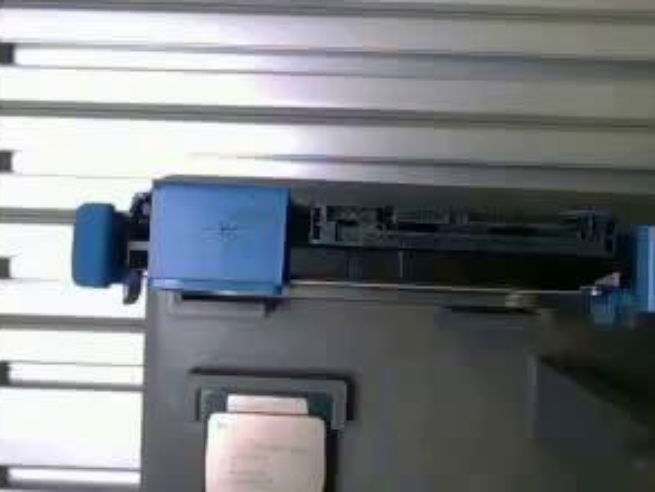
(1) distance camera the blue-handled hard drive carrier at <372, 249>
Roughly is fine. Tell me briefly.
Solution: The camera is 17 cm from the blue-handled hard drive carrier at <372, 249>.
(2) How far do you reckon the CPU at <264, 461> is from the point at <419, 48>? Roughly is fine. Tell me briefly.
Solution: Approximately 16 cm.
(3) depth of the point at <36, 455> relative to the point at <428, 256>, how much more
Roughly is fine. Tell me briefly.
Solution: Just about 16 cm.
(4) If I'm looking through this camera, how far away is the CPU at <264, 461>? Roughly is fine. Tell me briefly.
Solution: 31 cm or so.
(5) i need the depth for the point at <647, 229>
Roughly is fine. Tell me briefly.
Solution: 16 cm, roughly.
